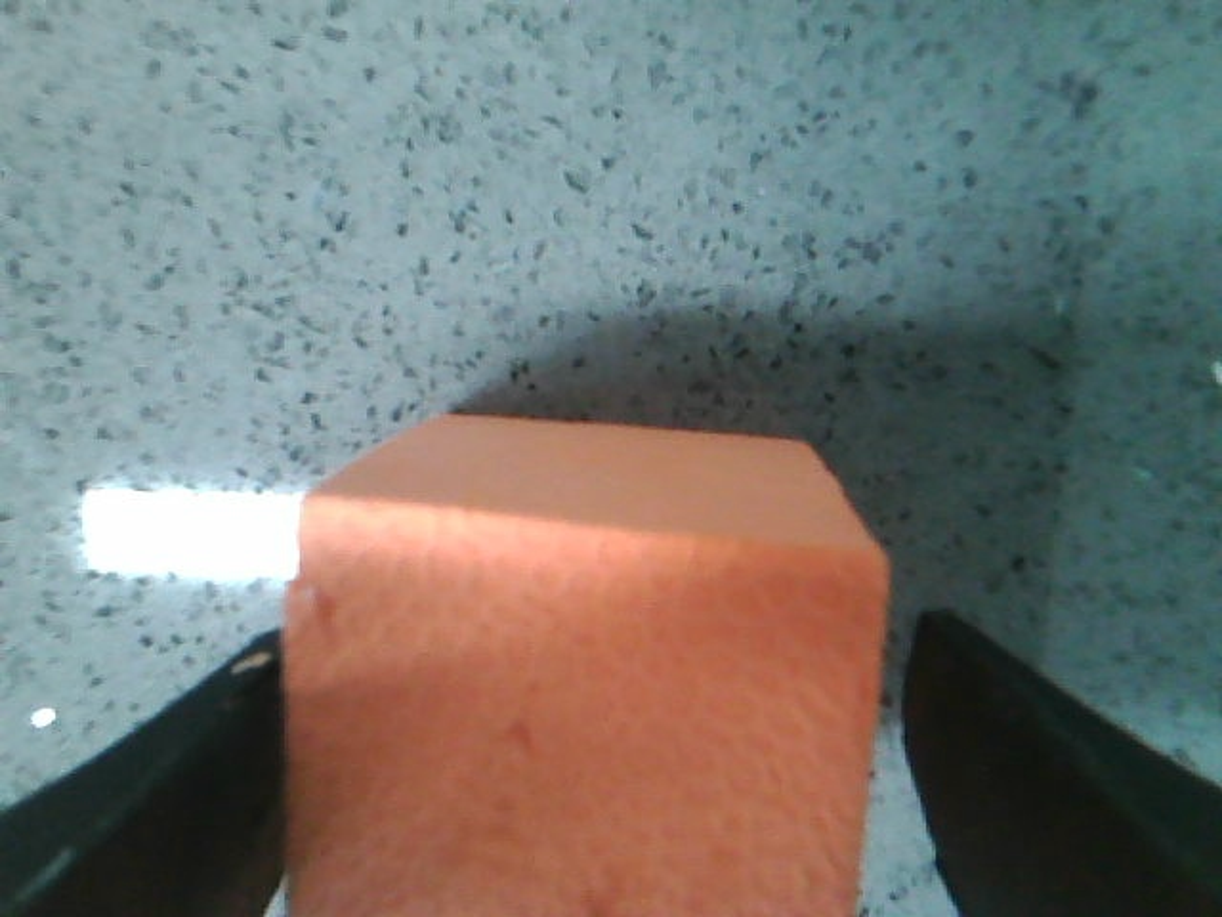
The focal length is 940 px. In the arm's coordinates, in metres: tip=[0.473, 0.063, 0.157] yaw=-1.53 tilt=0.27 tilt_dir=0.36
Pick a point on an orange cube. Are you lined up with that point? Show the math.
Orange cube: pixel (585, 667)
Going straight down, the gripper lands at: (629, 694)
Gap right in the image ≈ -0.003 m
Gap up in the image ≈ 0.012 m
Image right, in the arm's axes = (cos(yaw), sin(yaw)) = (cos(-1.53), sin(-1.53)) = (0.041, -0.999)
Image up, in the arm's axes = (-sin(yaw), cos(yaw)) = (0.999, 0.041)
Move = gap right · image right + gap up · image up = -0.003 · (0.041, -0.999) + 0.012 · (0.999, 0.041) = (0.012, 0.003) m
New position = tip + move = (0.473, 0.063) + (0.012, 0.003) = (0.485, 0.066) m
Length of the move = √(0.012² + 0.003²) = 0.012 m
Lined up (within 0.02 m)? 0.012 < 0.02, so yes
